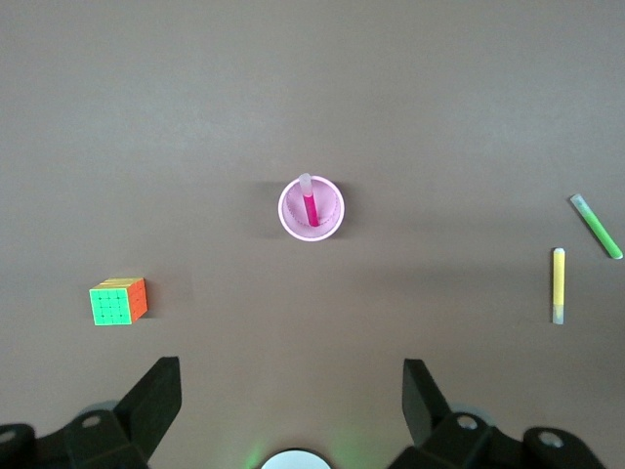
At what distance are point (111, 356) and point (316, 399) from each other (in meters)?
0.370

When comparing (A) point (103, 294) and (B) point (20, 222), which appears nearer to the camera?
(A) point (103, 294)

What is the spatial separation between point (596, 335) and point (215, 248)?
671 millimetres

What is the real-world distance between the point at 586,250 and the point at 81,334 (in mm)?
871

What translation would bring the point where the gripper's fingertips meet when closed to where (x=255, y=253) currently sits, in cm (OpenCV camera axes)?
(-8.8, -3.8, 46.2)

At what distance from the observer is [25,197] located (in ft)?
1.995

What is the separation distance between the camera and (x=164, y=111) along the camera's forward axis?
22.94 inches

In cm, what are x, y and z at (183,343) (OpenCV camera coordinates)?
(-23.0, 18.2, 65.7)

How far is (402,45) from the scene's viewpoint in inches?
22.16

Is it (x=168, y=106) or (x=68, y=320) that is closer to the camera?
(x=168, y=106)

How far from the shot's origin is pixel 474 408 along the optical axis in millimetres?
680

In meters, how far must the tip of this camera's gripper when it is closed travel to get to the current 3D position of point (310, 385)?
0.545

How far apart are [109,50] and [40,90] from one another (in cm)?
12.6

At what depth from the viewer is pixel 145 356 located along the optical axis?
66.1 centimetres

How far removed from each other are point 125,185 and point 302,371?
43.1 centimetres

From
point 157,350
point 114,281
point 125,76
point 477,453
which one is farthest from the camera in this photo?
point 157,350

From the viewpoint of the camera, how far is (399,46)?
1.848ft

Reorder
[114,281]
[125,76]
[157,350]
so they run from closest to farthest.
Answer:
[125,76], [114,281], [157,350]

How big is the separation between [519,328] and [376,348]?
24.9 cm

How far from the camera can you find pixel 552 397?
675mm

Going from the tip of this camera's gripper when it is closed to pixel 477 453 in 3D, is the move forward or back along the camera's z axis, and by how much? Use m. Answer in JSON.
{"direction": "back", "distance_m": 0.072}

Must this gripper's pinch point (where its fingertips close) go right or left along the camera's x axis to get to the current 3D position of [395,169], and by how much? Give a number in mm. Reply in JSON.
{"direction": "right", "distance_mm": 138}

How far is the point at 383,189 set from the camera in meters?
0.605

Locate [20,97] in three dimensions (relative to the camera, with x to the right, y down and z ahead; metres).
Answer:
(-0.455, -0.218, 0.579)

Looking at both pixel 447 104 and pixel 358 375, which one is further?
pixel 358 375

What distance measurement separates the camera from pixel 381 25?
1.831 ft

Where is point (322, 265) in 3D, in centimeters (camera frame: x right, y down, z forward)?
(1.3, 4.4, 62.9)
